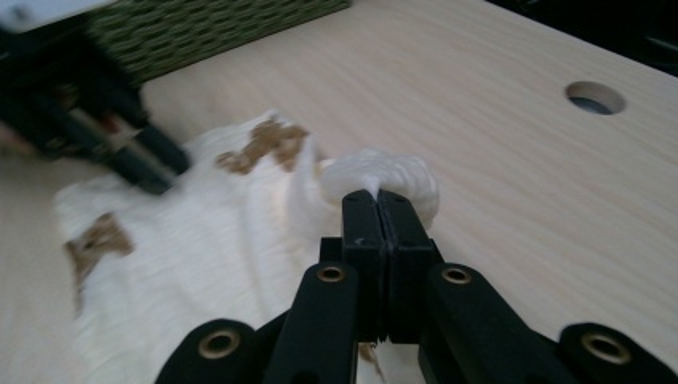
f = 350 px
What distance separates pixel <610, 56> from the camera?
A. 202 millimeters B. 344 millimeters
B. 344 millimeters
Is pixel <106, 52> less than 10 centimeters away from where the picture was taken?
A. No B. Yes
A. No
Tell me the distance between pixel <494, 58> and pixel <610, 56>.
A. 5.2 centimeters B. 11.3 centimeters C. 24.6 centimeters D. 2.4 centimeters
B. 11.3 centimeters
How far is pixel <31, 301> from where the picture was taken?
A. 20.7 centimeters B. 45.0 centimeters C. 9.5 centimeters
A. 20.7 centimeters
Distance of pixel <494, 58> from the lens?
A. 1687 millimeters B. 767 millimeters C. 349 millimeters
C. 349 millimeters
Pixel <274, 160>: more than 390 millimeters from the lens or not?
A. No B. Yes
A. No
